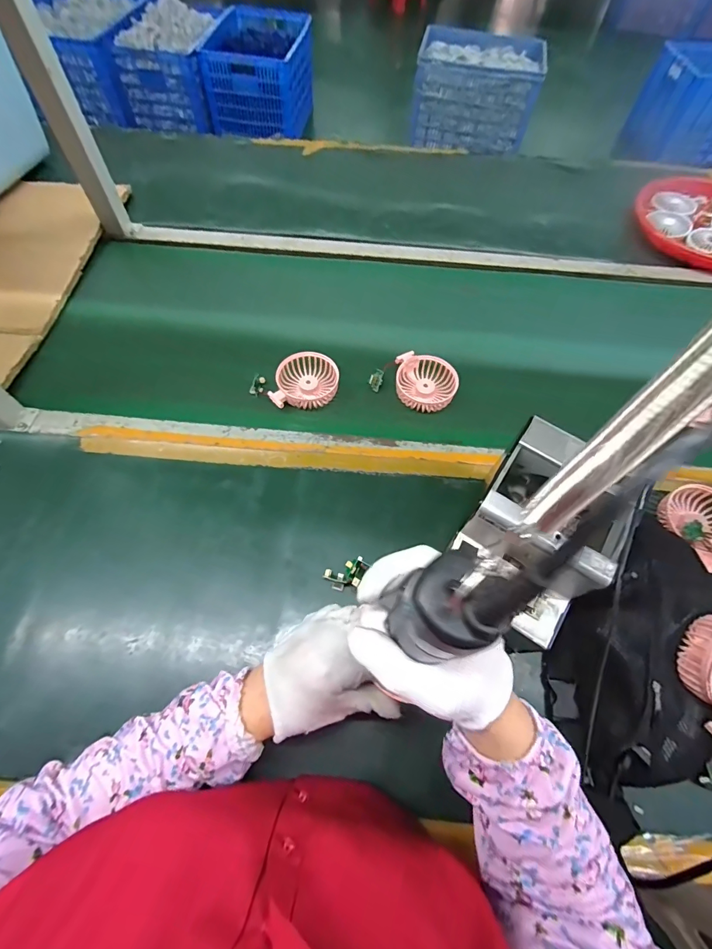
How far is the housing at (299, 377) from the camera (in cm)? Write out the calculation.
Edges: (268, 391), (337, 391)
Actual span ~ 10.3 cm
Apparent span = 337 - 268 = 69 px
Focal length ~ 400 px
Distance = focal length * actual span / apparent span = 400 * 10.3 / 69 = 59.7 cm
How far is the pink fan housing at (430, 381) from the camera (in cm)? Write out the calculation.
Edges: (395, 381), (459, 381)
Actual span ~ 9.6 cm
Apparent span = 459 - 395 = 64 px
Distance = focal length * actual span / apparent span = 400 * 9.6 / 64 = 60.0 cm
